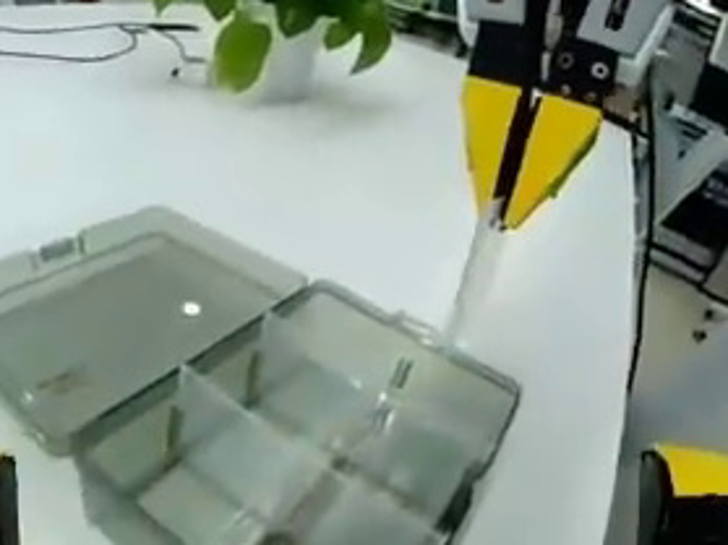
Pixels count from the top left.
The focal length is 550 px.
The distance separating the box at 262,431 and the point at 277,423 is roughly 70 mm.
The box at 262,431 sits 180 mm from the camera.
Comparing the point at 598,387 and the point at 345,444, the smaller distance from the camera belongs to the point at 345,444.
